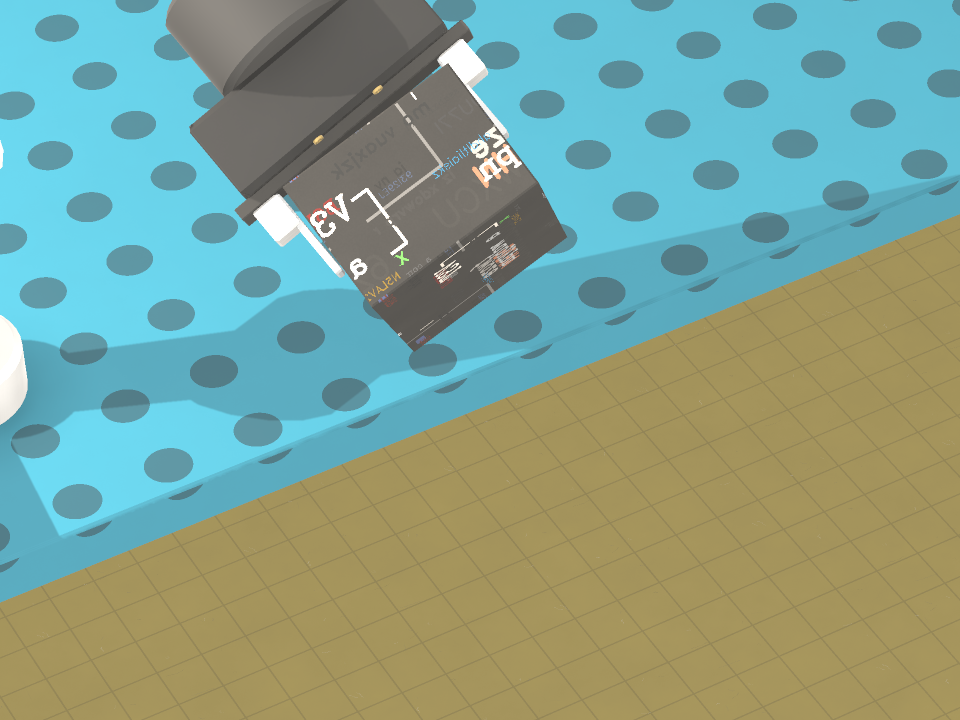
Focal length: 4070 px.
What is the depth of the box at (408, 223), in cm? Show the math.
Physical size ≈ 8.7 cm
Endpoints: (345, 271), (510, 147)
Size in pixels = √((510 − 345)² + (271 − 147)²) = 206 px
Distance from the camera = focal length × physical size ÷ size in pixels = 4070 × 8.7 ÷ 206 = 171.9 cm
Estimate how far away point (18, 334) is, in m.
2.176
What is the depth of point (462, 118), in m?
1.712
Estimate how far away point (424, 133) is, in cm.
171.3
